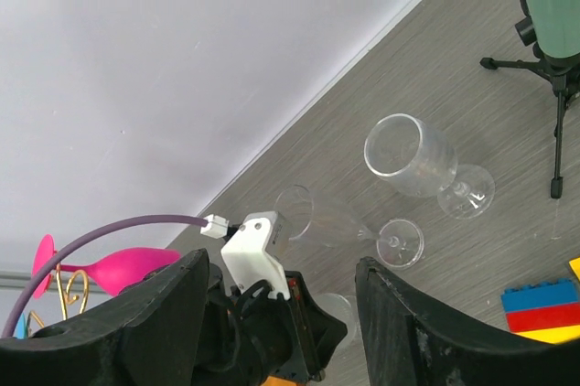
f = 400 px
the small black tripod horizontal side vs hand = Right.
the small black tripod ahead of fingertips along the gripper's pointing direction = 24.8 centimetres.
